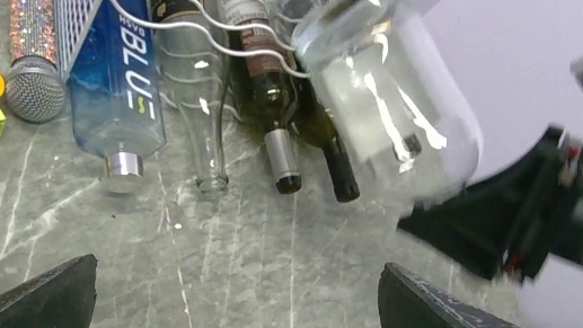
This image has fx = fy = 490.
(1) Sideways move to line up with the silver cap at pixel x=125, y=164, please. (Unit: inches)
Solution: 4.1 in to the left, roughly.
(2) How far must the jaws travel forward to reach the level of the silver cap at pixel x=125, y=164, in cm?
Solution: Estimated 20.7 cm.
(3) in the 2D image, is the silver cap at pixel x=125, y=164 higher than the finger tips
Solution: Yes.
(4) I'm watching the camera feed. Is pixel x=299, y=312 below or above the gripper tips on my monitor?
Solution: Pixel x=299, y=312 appears below the gripper tips in the photo.
